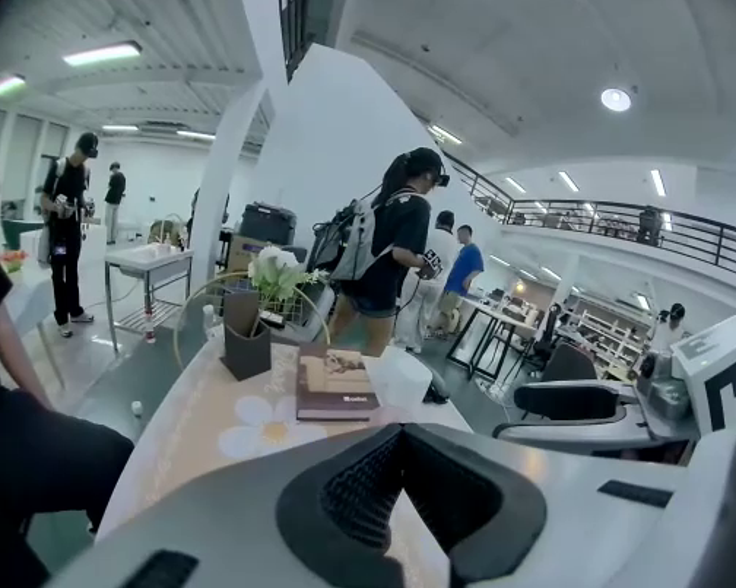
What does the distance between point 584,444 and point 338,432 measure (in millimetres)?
369

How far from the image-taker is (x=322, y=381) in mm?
430

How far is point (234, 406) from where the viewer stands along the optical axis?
33.8 centimetres

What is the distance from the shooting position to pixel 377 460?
2.96 inches

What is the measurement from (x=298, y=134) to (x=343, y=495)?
11.486ft

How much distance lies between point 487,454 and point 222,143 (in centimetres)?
274.7

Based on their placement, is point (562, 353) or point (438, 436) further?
point (562, 353)

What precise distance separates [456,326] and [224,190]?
11.255 feet

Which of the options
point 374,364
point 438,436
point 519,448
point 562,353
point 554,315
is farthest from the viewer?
point 554,315

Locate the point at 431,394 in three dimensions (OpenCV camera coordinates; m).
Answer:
(0.154, 0.250, 0.494)

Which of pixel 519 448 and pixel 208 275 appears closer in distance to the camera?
pixel 519 448

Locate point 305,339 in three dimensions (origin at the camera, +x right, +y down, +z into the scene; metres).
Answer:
(-0.232, 0.164, 0.799)

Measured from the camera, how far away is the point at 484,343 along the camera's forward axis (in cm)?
236.1

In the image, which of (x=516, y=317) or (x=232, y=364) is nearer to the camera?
(x=232, y=364)

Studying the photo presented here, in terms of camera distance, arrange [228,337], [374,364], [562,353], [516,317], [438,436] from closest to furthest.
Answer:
[438,436] → [228,337] → [374,364] → [562,353] → [516,317]

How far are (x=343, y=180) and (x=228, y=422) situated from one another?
10.454ft

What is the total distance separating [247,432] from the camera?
0.297 meters

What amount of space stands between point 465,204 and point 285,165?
294.8 cm

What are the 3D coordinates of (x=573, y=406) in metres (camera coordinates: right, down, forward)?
(0.175, 0.094, 0.126)

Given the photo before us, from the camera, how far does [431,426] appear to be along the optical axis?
0.092 m

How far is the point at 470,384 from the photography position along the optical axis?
1943mm

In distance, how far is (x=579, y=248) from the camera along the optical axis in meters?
3.207

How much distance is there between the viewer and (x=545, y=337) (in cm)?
261.5
